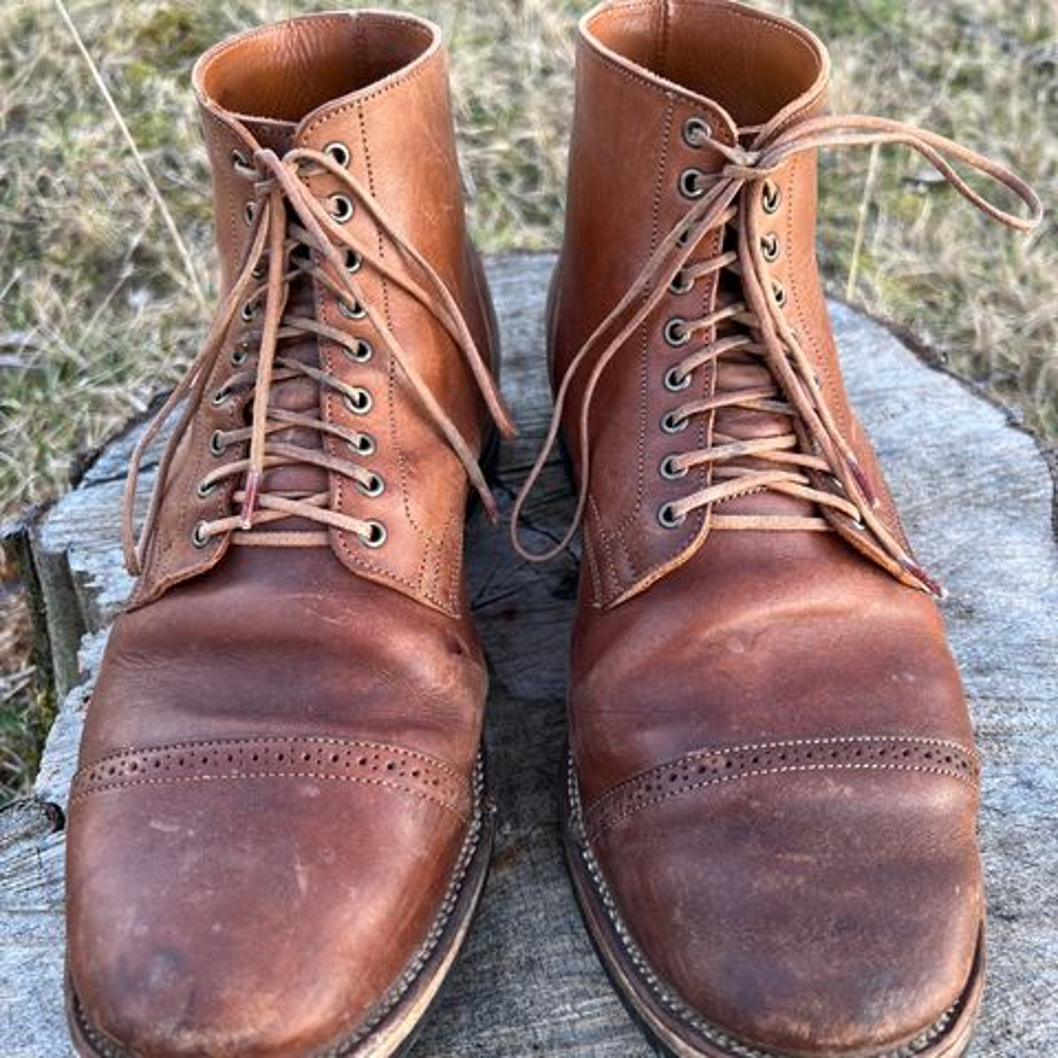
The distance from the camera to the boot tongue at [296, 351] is 23.4 inches.
